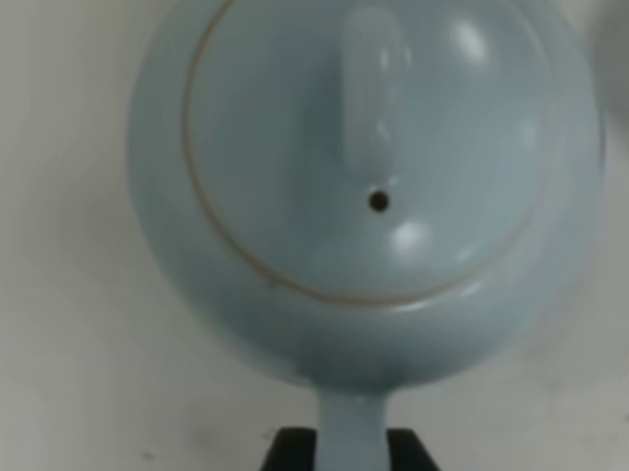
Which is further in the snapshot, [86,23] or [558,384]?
[86,23]

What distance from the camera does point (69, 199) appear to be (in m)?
0.280

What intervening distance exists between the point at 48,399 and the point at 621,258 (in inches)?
7.57

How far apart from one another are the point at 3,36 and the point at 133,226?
0.088 meters

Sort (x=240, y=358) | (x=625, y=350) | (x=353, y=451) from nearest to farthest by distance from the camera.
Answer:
(x=353, y=451) → (x=625, y=350) → (x=240, y=358)

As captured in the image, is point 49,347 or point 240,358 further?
point 49,347

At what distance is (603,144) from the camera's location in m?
0.220

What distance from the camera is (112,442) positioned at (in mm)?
268

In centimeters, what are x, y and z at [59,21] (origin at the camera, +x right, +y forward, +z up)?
(-8.9, 28.7, 7.5)

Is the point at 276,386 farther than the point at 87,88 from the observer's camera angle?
No

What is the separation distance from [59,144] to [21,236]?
0.035 m

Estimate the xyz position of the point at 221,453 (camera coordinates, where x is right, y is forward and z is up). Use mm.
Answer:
(-30, 256, -70)

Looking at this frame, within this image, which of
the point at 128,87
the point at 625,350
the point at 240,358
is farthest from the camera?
the point at 128,87

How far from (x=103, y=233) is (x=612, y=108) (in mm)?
167

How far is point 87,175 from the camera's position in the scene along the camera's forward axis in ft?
0.914

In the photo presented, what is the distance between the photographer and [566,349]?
0.227 metres

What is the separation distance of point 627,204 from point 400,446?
0.465ft

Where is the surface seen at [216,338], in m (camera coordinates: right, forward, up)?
(-0.030, 0.248, -0.032)

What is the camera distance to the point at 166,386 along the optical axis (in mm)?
264

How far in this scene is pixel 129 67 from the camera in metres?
0.277

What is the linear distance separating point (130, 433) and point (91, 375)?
2.4cm

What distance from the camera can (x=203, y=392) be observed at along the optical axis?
0.260m

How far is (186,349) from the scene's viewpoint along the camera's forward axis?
0.862 feet
